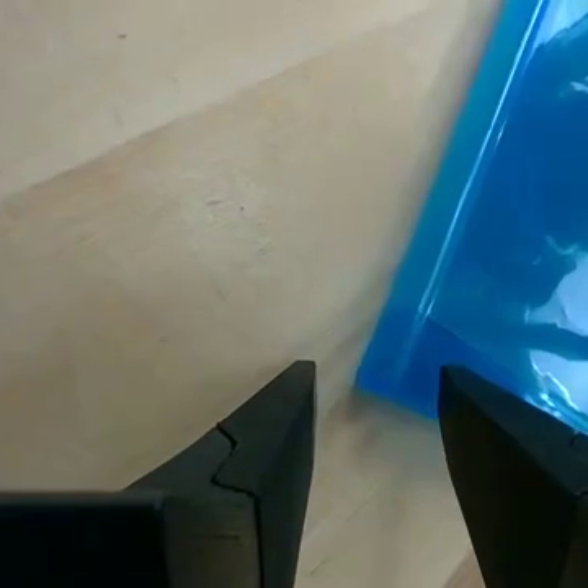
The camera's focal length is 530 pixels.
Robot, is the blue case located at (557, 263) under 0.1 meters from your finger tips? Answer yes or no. yes
